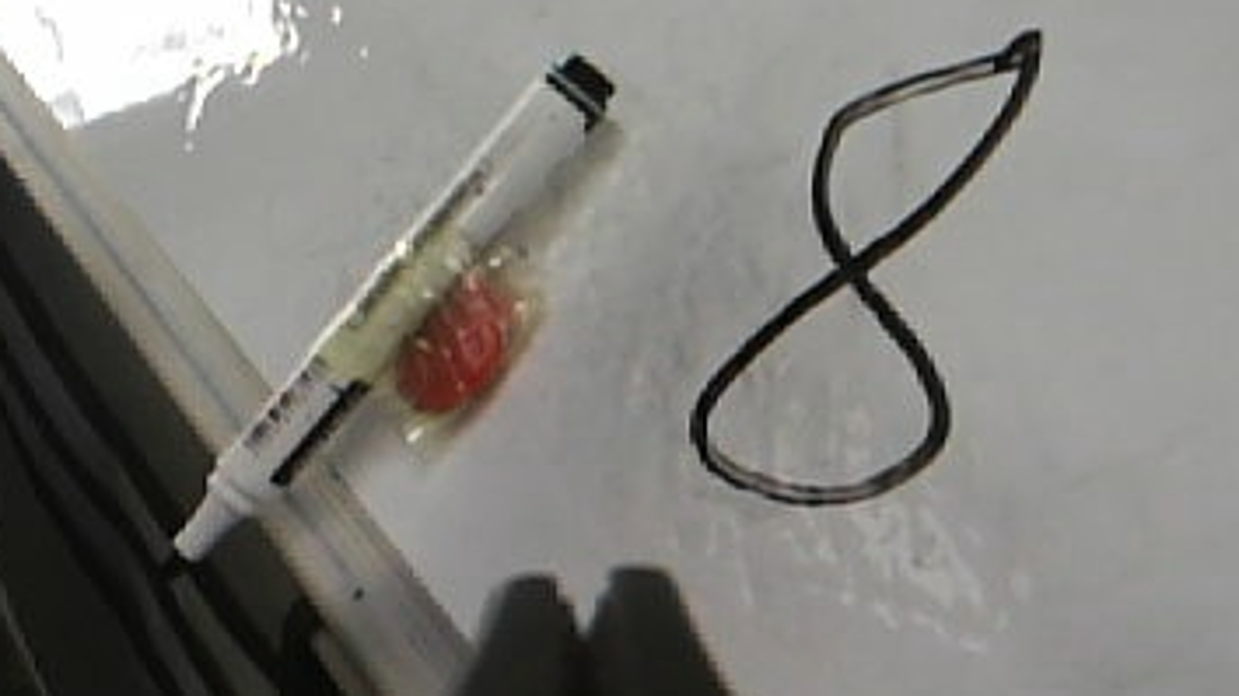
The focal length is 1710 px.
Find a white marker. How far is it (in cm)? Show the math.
Location: (561, 103)
Opposite edges: (181, 552), (594, 68)
Span in the image = sqrt((594 - 181)^2 + (552 - 68)^2) = 636 px
True span: about 13.2 cm
Depth = focal length * true span / span in the image = 1710 * 13.2 / 636 = 35.5 cm
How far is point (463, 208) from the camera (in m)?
0.349
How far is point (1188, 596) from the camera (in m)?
0.251
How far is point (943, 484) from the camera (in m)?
0.283
